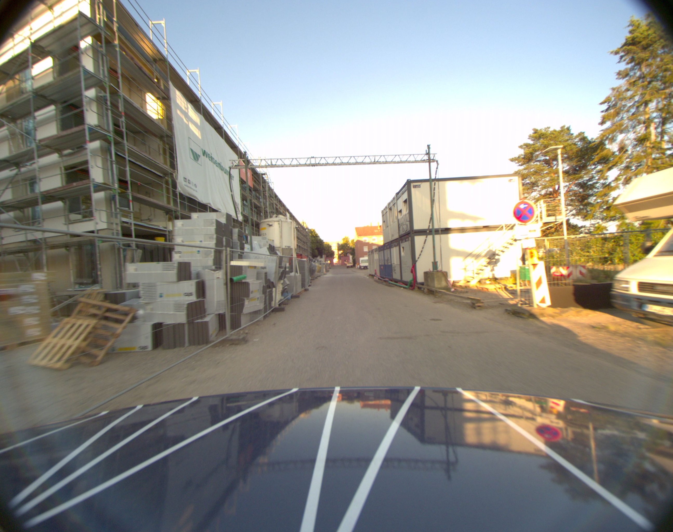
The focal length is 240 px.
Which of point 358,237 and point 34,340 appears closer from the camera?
point 34,340

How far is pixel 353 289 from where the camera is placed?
51.3 ft

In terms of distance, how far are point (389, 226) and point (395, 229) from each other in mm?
1584

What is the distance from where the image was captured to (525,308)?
714cm

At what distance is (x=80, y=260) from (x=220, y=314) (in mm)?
10656

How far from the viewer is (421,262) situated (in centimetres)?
1256

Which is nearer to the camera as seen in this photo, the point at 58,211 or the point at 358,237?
the point at 58,211

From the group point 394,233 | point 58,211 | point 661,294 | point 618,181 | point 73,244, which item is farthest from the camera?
point 618,181

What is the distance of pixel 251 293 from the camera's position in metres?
6.07

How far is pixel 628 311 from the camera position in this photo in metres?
4.18

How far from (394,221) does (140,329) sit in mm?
14307

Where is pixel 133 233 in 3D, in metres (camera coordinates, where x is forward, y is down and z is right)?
(11.96, -1.78, -10.35)

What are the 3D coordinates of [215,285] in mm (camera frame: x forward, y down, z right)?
(5425, 376, -2818)

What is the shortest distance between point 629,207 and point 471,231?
8.19 metres

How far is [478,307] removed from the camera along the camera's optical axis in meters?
7.05

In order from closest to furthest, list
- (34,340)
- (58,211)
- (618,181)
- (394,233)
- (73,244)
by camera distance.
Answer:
(34,340) < (73,244) < (58,211) < (394,233) < (618,181)

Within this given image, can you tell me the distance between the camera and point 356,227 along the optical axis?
76534 millimetres

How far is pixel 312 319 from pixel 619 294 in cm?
697

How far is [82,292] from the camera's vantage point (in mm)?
10144

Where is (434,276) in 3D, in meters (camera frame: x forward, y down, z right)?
(10.46, 0.33, 4.27)

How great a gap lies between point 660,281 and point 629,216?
4.77 feet

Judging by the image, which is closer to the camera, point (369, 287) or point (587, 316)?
point (587, 316)

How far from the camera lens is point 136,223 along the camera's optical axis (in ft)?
37.5
